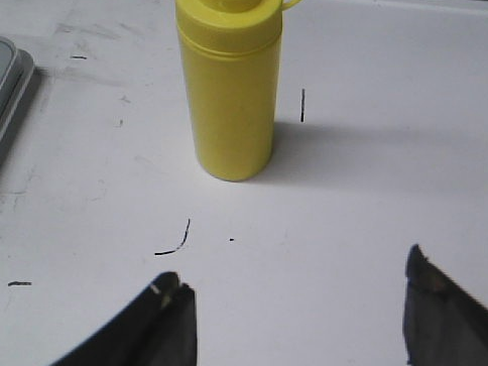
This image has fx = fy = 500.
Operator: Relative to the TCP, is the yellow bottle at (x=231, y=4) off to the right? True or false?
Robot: False
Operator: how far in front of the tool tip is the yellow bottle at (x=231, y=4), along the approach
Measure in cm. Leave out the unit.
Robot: 18.1
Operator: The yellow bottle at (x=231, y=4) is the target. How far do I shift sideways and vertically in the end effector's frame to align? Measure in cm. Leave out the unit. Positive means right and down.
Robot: [-3.4, -6.0]
